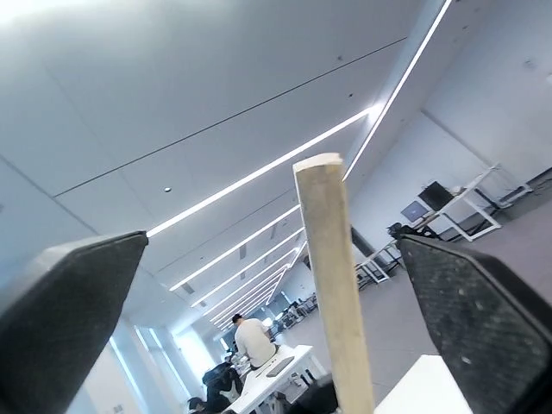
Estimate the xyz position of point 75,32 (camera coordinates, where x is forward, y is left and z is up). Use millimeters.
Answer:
(1278, 989, 944)

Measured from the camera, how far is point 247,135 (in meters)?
2.65

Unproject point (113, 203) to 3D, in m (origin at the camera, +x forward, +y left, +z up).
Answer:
(2.267, 1.395, 0.159)

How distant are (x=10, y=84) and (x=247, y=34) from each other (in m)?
1.41

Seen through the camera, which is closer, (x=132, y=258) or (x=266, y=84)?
(x=132, y=258)

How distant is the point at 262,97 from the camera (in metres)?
2.36

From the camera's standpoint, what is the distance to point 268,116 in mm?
2611

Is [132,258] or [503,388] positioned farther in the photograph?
[132,258]

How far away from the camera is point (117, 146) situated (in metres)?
1.89

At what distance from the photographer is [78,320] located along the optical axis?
62mm

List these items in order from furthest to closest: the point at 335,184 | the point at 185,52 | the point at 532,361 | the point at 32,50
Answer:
the point at 185,52 > the point at 32,50 > the point at 335,184 > the point at 532,361

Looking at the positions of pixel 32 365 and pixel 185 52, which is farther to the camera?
pixel 185 52

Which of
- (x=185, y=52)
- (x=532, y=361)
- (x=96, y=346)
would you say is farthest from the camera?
(x=185, y=52)

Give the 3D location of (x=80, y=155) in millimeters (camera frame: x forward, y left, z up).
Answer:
(1778, 1318, 453)

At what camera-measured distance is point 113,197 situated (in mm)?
2218

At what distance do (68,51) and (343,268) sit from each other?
1852 millimetres

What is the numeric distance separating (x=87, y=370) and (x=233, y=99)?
2389mm

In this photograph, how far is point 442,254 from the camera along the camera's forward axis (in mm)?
70

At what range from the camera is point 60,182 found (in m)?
1.84

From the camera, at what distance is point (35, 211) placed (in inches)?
74.21

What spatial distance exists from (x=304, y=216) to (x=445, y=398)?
67.1 cm

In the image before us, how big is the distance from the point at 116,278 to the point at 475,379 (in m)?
0.10

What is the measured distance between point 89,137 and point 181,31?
89.5 cm
